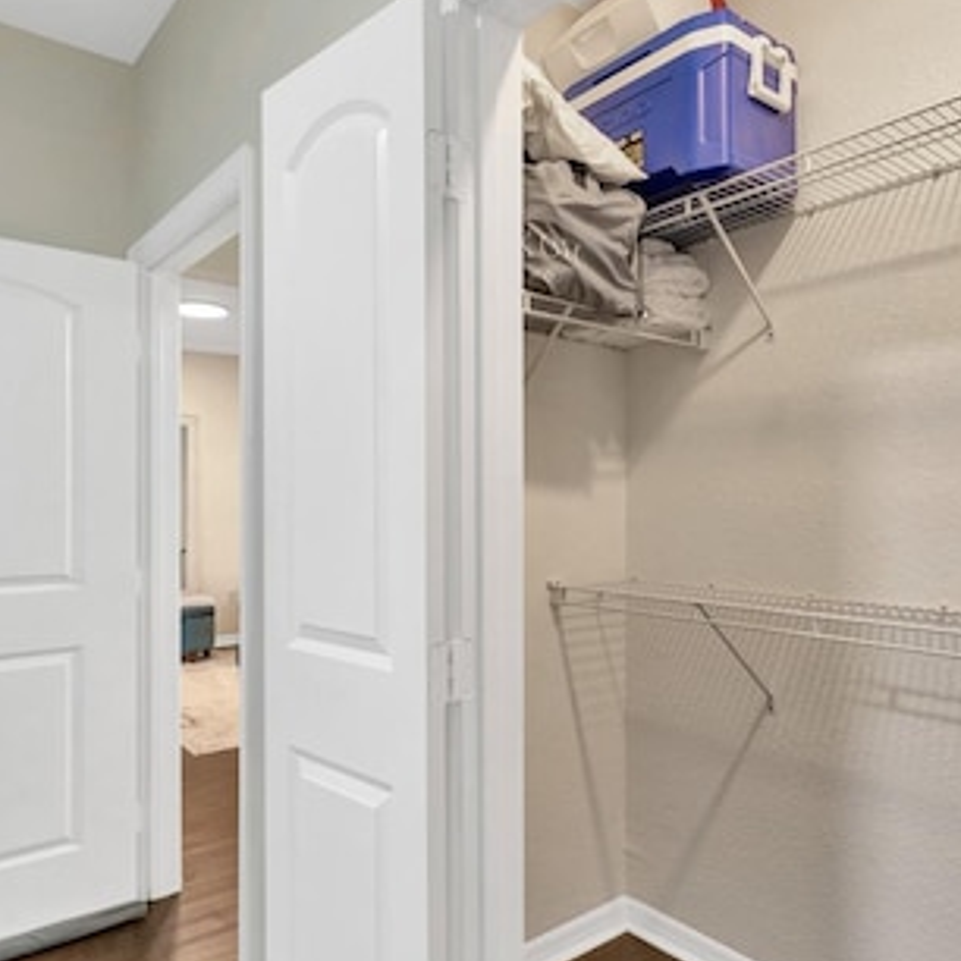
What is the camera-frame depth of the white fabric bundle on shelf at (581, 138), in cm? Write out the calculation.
Edge pixels: (521, 59), (643, 180)
True span across the view ≈ 35.2 cm
Apparent span = sqrt((643 - 521)^2 + (180 - 59)^2) = 172 px
Focal length ≈ 790 px
Distance from the camera = focal length * true span / apparent span = 790 * 35.2 / 172 = 161.7 cm
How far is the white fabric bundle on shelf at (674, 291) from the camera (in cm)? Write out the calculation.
Edge pixels: (663, 240), (664, 332)
True span across the view ≈ 23.2 cm
Apparent span = sqrt((664 - 663)^2 + (332 - 240)^2) = 92 px
Distance from the camera = focal length * true span / apparent span = 790 * 23.2 / 92 = 199.2 cm
